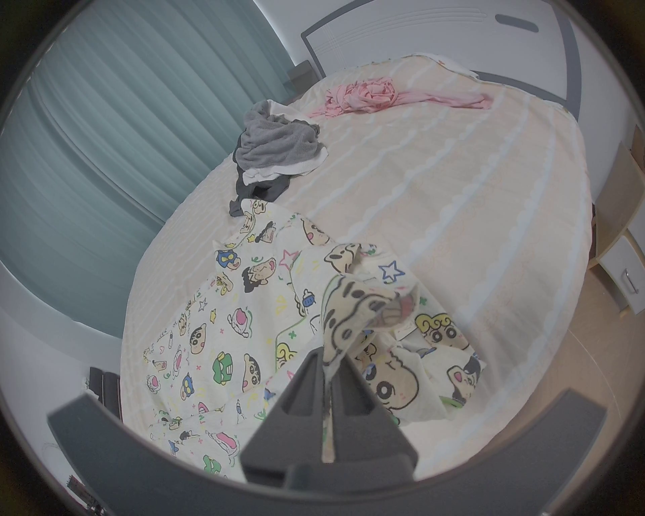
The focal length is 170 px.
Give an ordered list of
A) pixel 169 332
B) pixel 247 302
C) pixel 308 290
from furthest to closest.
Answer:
pixel 169 332 > pixel 247 302 > pixel 308 290

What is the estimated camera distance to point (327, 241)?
0.214 metres

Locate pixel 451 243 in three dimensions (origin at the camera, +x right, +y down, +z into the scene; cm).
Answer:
(13.6, -1.6, 15.6)

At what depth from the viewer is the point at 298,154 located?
31.9 centimetres

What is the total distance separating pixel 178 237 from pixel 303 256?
702 millimetres

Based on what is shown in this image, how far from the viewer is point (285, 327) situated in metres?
0.191

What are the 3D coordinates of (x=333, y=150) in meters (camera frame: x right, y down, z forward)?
(0.025, -0.240, 0.349)

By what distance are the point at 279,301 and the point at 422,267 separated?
0.172 meters

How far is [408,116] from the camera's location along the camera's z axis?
299mm

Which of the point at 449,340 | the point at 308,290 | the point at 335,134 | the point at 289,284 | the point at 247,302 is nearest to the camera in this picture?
the point at 449,340

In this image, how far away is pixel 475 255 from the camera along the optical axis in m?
0.140

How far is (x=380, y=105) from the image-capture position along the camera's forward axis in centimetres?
36.3

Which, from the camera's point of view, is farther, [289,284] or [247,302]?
[247,302]

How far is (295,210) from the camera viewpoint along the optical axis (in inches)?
11.54

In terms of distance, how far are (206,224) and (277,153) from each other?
12.48 inches

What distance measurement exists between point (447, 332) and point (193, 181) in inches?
64.05

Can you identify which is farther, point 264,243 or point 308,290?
point 264,243

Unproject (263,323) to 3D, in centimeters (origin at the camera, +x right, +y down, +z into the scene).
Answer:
(-7.1, 8.0, 19.9)

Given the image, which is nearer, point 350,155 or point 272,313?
point 272,313

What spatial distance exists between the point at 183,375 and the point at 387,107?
763mm

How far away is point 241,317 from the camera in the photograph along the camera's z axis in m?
0.217

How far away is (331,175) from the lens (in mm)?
300

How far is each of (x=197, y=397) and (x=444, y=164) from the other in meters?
0.510
